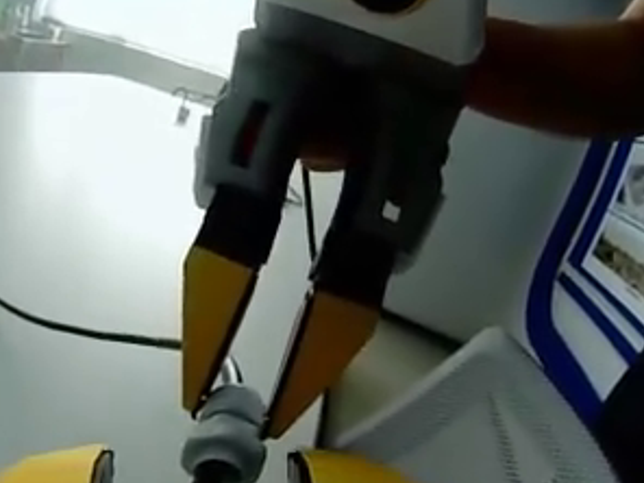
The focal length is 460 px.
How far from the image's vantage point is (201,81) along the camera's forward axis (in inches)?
92.94

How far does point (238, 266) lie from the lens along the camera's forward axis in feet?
0.449

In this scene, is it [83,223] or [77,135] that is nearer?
[83,223]

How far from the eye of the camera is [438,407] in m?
0.334

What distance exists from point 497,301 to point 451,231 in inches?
18.93

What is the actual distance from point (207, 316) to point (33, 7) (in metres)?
3.255

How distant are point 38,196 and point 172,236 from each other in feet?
0.640

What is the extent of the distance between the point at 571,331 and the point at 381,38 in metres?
2.002

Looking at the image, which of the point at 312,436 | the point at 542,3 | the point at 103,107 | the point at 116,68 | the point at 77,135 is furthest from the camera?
the point at 116,68

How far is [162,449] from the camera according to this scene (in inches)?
11.05

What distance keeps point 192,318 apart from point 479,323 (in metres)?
2.574

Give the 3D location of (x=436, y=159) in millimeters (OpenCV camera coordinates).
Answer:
(41, -28, 159)

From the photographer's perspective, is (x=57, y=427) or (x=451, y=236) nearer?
(x=57, y=427)

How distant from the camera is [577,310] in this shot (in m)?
1.775

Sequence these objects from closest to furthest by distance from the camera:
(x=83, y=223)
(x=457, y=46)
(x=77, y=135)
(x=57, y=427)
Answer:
1. (x=457, y=46)
2. (x=57, y=427)
3. (x=83, y=223)
4. (x=77, y=135)

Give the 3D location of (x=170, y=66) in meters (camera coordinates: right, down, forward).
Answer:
(-0.807, -0.996, 2.350)

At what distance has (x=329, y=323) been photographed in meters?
0.138

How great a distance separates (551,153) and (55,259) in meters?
2.362

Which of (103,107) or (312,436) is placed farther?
(103,107)

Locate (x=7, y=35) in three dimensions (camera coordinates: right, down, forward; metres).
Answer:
(-1.724, -1.231, 1.995)

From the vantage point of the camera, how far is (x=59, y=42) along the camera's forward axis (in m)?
2.306

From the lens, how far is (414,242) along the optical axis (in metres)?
0.151

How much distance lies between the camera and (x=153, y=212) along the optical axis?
0.645 m
